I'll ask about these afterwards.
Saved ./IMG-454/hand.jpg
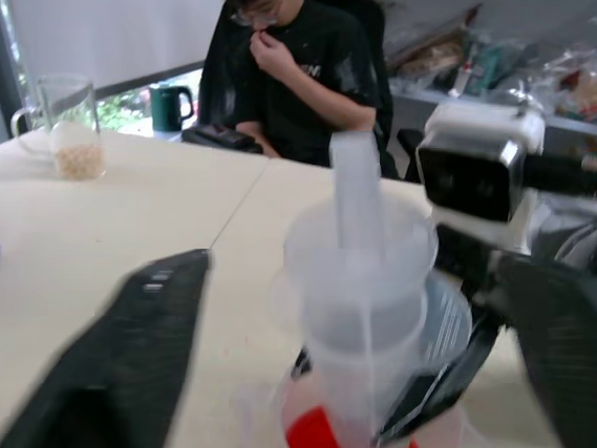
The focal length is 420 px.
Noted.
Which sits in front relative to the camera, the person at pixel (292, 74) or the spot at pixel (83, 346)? The nearer one is the spot at pixel (83, 346).
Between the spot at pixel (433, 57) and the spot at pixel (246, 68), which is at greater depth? The spot at pixel (433, 57), by depth.
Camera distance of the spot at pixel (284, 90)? I'd estimate 103.7 cm.
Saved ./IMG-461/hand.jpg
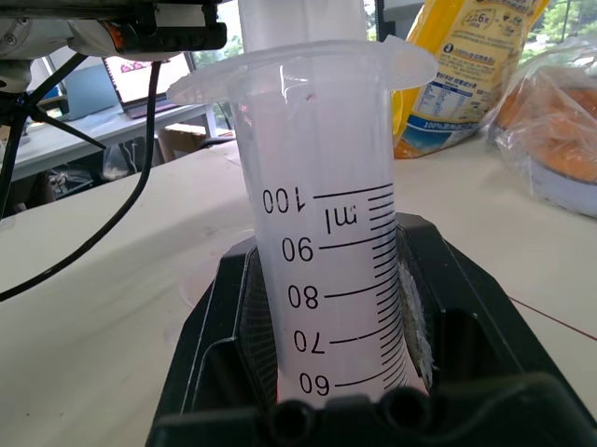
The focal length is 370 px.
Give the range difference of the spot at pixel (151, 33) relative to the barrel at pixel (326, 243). The spot at pixel (151, 33) sits 5.0 cm further back.
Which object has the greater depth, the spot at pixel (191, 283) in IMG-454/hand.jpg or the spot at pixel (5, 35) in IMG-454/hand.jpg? The spot at pixel (5, 35) in IMG-454/hand.jpg is the farther one.
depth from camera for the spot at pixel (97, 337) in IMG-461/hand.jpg 24.1 cm or so.
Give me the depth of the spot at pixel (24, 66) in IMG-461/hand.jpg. Roughly 21.7 cm.
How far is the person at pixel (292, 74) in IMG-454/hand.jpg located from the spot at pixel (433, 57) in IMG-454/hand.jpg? approx 67.1 cm
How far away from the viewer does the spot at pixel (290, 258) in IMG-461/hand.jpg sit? The spot at pixel (290, 258) in IMG-461/hand.jpg sits about 7.3 cm away.
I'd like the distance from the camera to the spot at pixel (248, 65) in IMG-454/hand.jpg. It's roughly 105.3 cm from the lens.
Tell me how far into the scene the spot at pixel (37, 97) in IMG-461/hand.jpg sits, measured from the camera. Looks like 23.1 cm.
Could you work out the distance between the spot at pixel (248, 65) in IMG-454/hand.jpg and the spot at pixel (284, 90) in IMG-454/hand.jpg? ~11.6 cm
